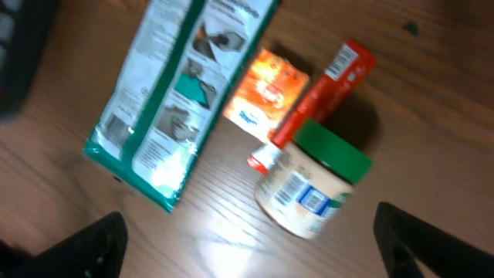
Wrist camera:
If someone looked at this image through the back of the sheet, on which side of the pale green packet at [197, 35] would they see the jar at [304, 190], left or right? left
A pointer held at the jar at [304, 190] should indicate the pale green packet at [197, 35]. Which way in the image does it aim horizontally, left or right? left
